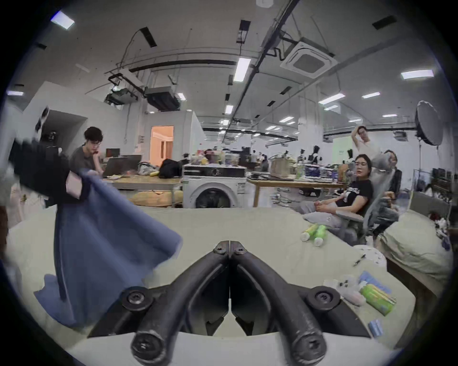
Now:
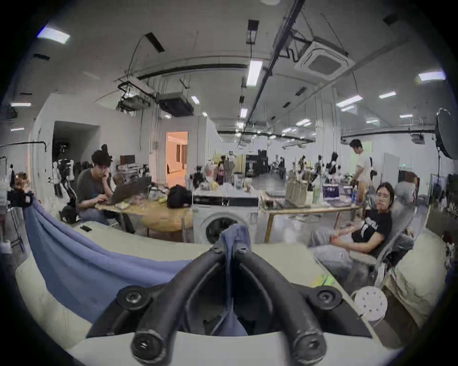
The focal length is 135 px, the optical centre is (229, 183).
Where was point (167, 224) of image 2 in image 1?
[157, 201]
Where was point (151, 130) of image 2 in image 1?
[137, 124]
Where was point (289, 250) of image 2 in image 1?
[276, 211]
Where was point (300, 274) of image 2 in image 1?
[290, 226]
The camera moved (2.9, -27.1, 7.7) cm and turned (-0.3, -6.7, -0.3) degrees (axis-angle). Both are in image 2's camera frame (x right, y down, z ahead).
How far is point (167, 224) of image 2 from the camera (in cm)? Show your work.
Match in image 1: (157, 201)
Lens distortion: too large to triangulate
Depth by eye: about 139.2 cm
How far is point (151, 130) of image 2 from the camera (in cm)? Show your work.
Match in image 1: (137, 124)
Lens distortion: too large to triangulate
Depth by eye: about 503.5 cm
